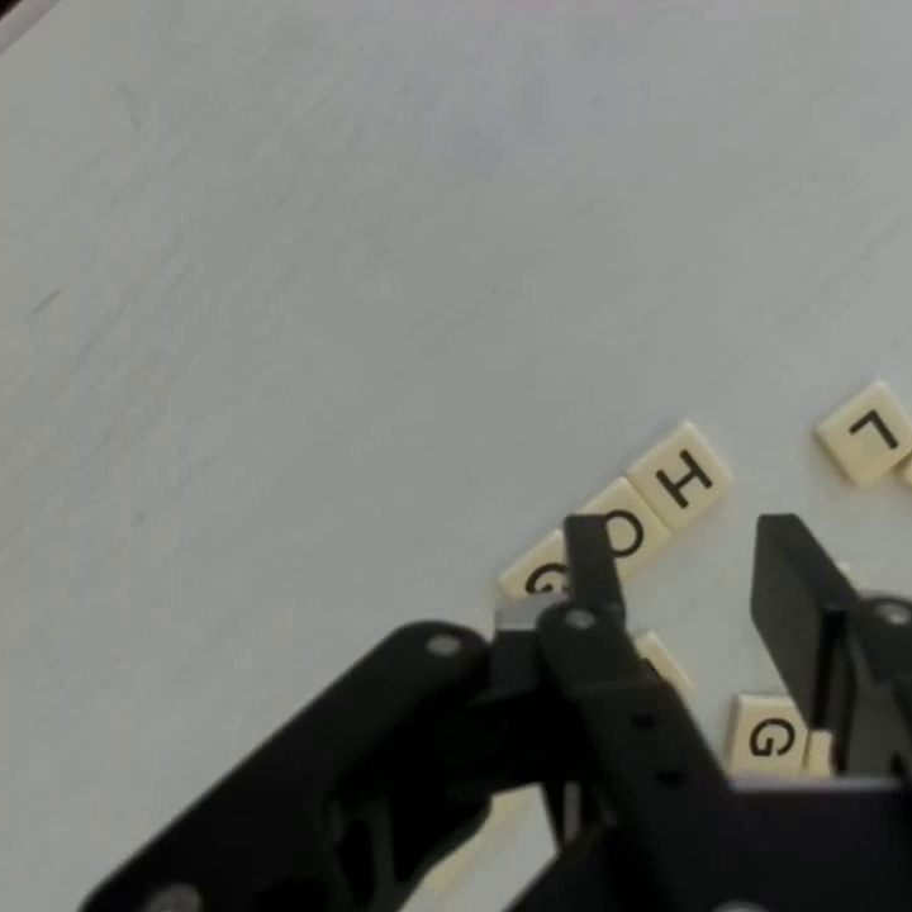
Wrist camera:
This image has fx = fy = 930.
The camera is 7.7 inches above the tabletop.
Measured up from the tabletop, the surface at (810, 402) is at 0.0 inches.
